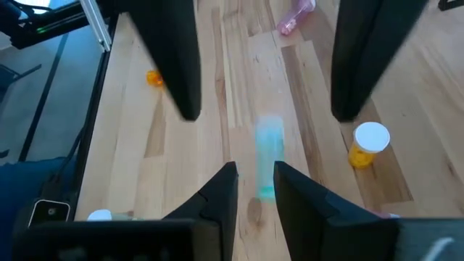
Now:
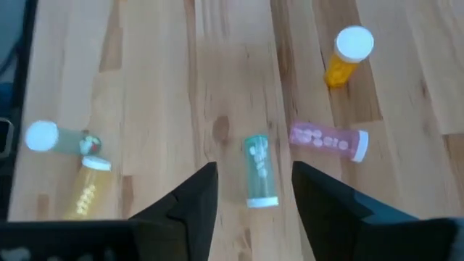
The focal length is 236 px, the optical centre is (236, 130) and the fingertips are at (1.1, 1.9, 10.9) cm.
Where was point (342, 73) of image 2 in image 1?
[365, 156]
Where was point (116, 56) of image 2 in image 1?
[159, 144]
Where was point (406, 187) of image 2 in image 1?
out of view
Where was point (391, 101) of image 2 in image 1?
[419, 181]
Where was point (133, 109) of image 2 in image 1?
[173, 191]
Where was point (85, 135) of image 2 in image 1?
[131, 217]
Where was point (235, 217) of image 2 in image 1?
out of view
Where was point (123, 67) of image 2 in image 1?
[165, 152]
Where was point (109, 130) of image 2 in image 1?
[151, 211]
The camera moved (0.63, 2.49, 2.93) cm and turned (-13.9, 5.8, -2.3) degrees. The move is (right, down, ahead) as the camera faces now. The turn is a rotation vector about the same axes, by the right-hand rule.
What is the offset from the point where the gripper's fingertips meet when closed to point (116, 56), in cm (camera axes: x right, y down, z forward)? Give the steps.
In image 1: (159, 144)
Lens distortion: small
Corrected for the turn = (159, 144) rotated by (13.9, -5.8, 2.3) degrees = (131, 82)
Shift in y = 82 - 56 = 26 px
Pixels from centre = 82 - 130 = -48 px
Depth = (focal length × move down - pixels from centre × move ahead) / shift = (236 × 2.49 - (-48) × 2.93) / 26 = (587.64 - (-140.64)) / 26 = 728.28 / 26 = 28.0 cm
Right of the camera ≈ -14.4 cm
Down from the camera ≈ -8.9 cm
Offset = (right, down, depth) - fingertips = (-14.4, -8.9, 28.0) - (1.1, 1.9, 10.9) = (-15.5, -10.8, 17.1) cm
Would closing now pinch that exact spot? no
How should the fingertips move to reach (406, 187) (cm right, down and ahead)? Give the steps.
In image 1: out of view, so can't triangulate
Depth ≈ 20.1 cm
Right of the camera ≈ 14.7 cm
Down from the camera ≈ 4.9 cm
Offset = (right, down, depth) - fingertips = (14.7, 4.9, 20.1) - (1.1, 1.9, 10.9) = (13.6, 3.0, 9.2) cm
Would closing now pinch that exact spot? no
